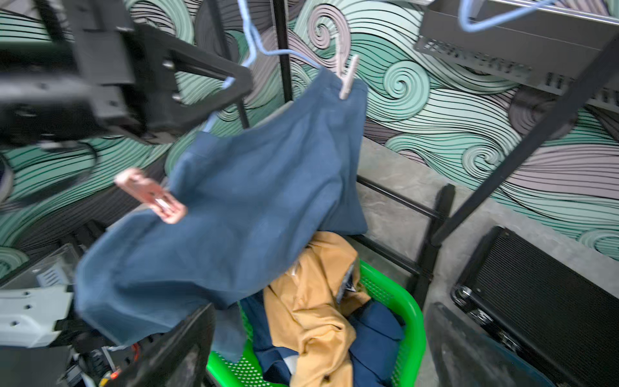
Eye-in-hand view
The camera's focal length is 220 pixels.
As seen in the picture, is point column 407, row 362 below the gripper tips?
yes
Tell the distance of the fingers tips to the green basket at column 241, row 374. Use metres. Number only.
0.350
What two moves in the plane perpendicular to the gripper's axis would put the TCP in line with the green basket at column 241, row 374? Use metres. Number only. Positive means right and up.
-0.118, -0.306
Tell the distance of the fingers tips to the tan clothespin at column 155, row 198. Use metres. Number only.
0.127
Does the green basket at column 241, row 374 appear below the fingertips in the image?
yes
